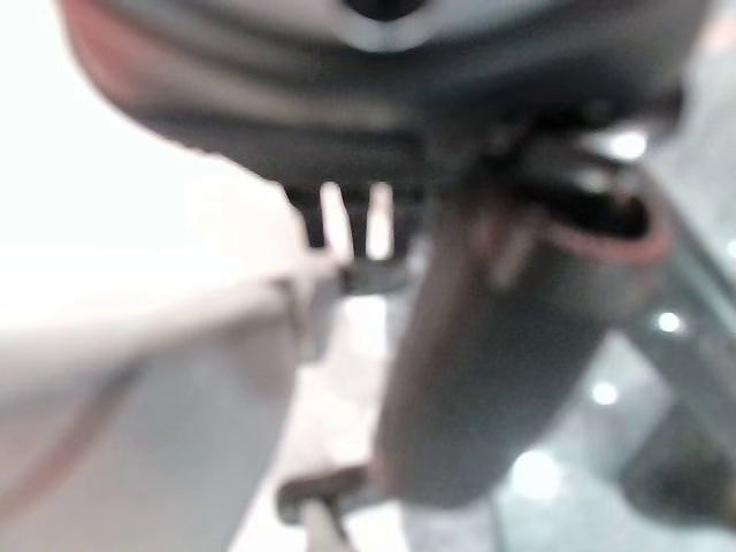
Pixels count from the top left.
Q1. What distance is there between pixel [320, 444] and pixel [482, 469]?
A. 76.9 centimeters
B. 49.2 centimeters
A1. B. 49.2 centimeters

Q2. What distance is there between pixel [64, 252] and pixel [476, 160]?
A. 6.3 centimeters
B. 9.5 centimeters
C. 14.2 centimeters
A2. C. 14.2 centimeters

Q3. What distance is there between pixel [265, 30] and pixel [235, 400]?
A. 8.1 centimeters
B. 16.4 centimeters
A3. A. 8.1 centimeters

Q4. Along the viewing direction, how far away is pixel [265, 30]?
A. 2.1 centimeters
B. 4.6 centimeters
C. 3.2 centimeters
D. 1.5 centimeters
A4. B. 4.6 centimeters

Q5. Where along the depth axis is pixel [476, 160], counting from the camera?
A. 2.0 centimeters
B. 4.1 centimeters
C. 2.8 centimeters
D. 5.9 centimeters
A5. D. 5.9 centimeters

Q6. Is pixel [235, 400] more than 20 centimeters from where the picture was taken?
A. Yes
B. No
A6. B. No

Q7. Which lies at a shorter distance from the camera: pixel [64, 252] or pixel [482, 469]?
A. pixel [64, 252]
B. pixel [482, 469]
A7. B. pixel [482, 469]

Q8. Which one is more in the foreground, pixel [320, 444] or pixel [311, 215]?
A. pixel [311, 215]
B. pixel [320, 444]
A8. A. pixel [311, 215]

